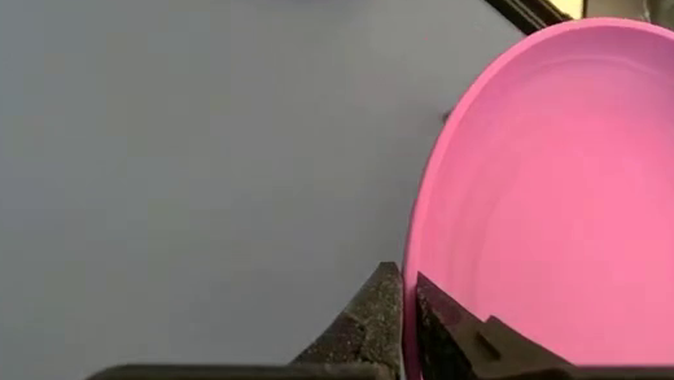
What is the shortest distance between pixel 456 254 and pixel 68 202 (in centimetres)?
27.9

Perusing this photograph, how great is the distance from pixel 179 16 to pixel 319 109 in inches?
5.62

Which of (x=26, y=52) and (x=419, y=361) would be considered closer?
(x=419, y=361)

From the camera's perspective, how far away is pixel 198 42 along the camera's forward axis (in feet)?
1.208

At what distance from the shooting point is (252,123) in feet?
1.223

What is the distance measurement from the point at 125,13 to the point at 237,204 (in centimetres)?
17.5

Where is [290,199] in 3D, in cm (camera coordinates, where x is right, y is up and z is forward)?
(-4.0, -0.8, 37.2)

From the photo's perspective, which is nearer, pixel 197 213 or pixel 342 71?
pixel 197 213

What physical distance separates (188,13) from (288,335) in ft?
0.937

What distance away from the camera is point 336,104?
1.374 feet

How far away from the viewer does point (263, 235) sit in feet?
1.158

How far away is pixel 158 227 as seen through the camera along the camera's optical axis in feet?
1.043

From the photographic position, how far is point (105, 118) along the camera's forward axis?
0.319 m

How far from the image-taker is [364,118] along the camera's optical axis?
43.2 cm

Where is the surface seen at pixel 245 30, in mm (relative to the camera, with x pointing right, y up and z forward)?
(-83, 145, 392)

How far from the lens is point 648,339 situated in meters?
0.141

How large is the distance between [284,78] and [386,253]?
192 millimetres

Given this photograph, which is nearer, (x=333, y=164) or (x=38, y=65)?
(x=38, y=65)

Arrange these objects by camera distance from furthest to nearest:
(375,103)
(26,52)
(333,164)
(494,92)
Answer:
(375,103), (333,164), (26,52), (494,92)

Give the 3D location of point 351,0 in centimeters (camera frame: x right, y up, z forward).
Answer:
(1.7, 20.6, 46.2)

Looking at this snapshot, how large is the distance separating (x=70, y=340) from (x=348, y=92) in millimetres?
310

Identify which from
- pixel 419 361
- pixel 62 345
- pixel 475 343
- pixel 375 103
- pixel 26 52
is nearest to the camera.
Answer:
pixel 475 343

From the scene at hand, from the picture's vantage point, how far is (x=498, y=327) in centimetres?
6.7
